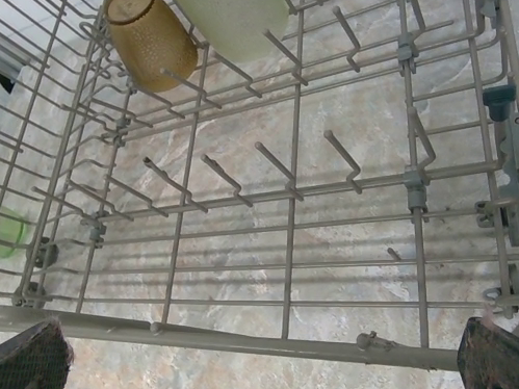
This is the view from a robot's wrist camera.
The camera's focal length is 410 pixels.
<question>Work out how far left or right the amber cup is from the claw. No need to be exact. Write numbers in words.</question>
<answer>left: ninety-eight millimetres</answer>
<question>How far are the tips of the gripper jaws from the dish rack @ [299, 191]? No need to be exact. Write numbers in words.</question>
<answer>two hundred thirty-nine millimetres</answer>
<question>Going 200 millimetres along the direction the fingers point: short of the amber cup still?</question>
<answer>yep</answer>
